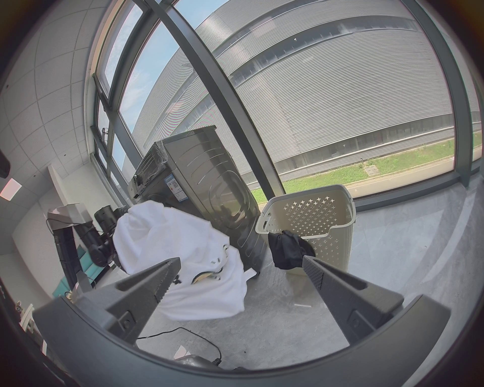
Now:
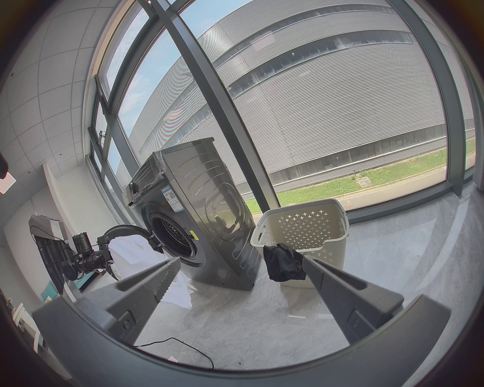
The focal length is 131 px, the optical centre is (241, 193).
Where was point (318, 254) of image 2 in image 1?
[324, 241]
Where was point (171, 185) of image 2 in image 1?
[173, 174]
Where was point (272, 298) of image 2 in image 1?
[278, 286]
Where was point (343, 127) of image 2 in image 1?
[348, 113]
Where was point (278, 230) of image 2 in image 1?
[283, 217]
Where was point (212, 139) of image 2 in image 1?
[214, 127]
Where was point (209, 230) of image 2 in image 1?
[214, 219]
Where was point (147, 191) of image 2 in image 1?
[150, 182]
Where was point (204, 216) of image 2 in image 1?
[208, 204]
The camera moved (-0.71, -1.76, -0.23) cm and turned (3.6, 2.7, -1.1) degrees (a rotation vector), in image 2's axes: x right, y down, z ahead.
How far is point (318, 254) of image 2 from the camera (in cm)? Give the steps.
Same point in image 1: (324, 241)
Lens distortion: too large to triangulate
Estimated depth ≈ 38.7 cm
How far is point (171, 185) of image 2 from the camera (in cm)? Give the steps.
Same point in image 1: (173, 174)
Lens distortion: too large to triangulate
Estimated depth ≈ 44.1 cm
